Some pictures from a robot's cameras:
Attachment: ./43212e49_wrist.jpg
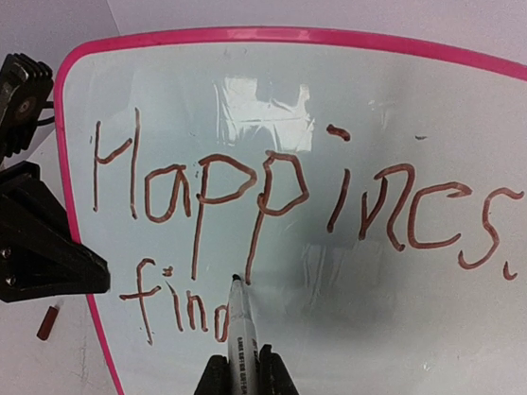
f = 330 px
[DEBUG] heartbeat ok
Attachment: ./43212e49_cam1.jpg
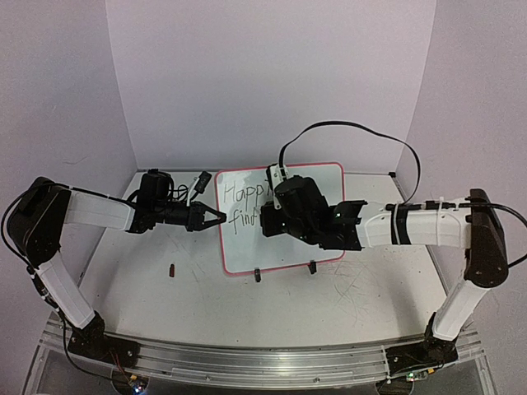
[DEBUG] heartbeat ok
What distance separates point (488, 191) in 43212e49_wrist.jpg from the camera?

Roughly 10.7 centimetres.

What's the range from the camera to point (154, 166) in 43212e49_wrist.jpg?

About 13.4 centimetres.

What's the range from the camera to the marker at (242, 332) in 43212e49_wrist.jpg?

Estimated at 9.7 centimetres.

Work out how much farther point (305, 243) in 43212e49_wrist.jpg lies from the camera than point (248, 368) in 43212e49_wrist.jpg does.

4.9 centimetres.

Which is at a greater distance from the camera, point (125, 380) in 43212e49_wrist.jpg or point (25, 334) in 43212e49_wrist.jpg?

Point (25, 334) in 43212e49_wrist.jpg lies farther out.

